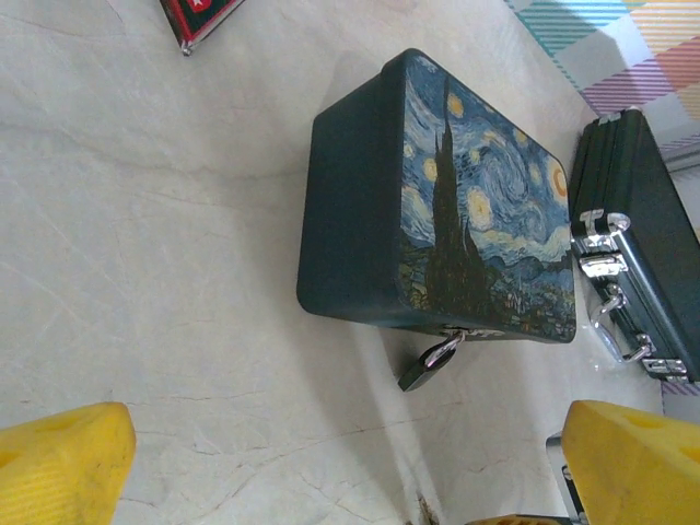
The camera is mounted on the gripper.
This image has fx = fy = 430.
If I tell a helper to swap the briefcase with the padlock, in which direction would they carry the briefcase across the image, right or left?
left
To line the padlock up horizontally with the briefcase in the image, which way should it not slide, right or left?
left
